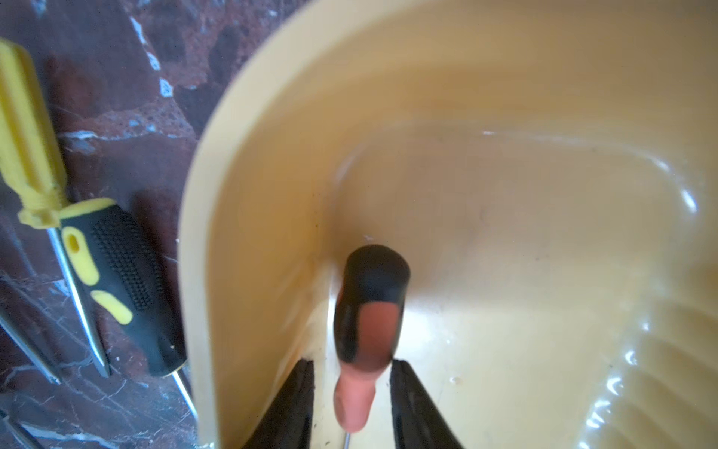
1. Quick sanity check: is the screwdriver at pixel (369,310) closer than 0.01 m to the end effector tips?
No.
